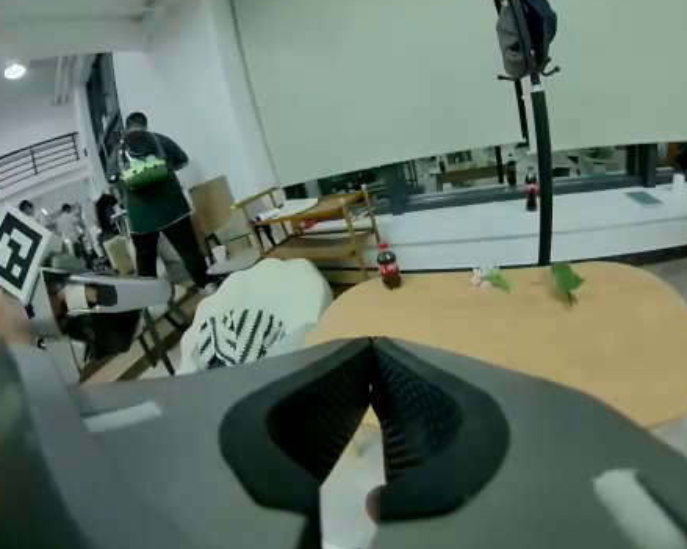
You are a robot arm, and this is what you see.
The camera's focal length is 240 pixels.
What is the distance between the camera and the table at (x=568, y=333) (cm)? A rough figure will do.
Looks like 39cm.
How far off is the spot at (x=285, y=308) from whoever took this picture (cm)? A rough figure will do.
Maybe 114cm.
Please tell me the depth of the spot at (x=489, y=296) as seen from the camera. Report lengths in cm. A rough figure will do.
Its depth is about 58cm.
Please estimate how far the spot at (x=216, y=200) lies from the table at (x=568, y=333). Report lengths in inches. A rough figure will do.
Looks like 92in.
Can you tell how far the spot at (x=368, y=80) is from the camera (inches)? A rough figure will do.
It's 42in away.
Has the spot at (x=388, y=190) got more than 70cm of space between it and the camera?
Yes.
